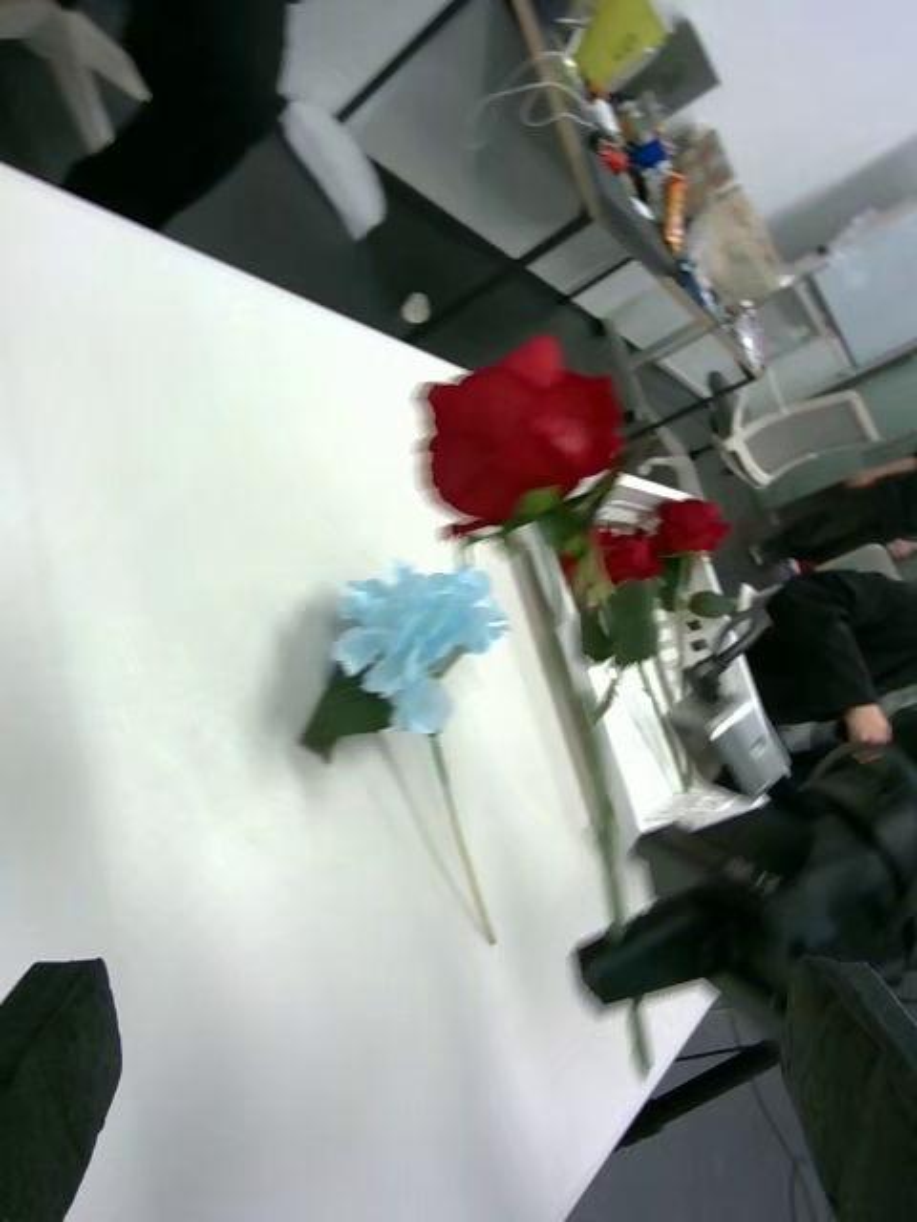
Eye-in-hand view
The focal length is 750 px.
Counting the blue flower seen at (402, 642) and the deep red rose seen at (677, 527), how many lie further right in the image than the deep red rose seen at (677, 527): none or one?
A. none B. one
A

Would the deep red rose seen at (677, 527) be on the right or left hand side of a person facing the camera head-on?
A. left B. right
A

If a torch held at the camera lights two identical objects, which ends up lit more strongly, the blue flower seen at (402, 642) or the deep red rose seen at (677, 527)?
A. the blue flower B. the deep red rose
A

